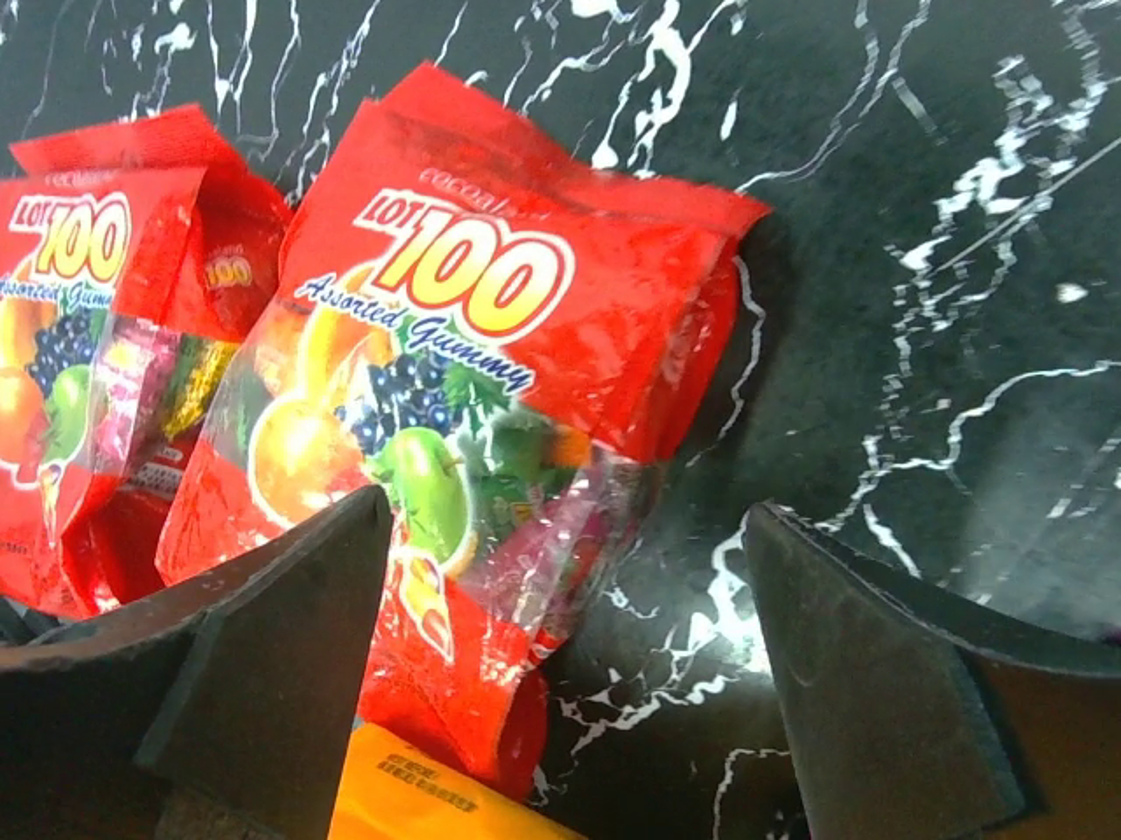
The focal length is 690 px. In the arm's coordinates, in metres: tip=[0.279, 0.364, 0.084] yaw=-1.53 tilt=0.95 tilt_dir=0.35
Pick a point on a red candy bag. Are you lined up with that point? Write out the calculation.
Red candy bag: at (493, 333)
Spot straight below the gripper: (583, 510)
Error right in the image ≈ -0.019 m
Error up in the image ≈ 0.042 m
Image right, in the arm's axes = (cos(yaw), sin(yaw)) = (cos(-1.53), sin(-1.53)) = (0.041, -0.999)
Image up, in the arm's axes = (-sin(yaw), cos(yaw)) = (0.999, 0.041)
Move = error right × image right + error up × image up = -0.019 × (0.041, -0.999) + 0.042 × (0.999, 0.041) = (0.041, 0.021) m
New position = tip + move = (0.279, 0.364) + (0.041, 0.021) = (0.320, 0.385) m
Distance to move = √(0.041² + 0.021²) = 0.046 m
Lined up (within 0.02 m)? 0.046 ≥ 0.02, so no
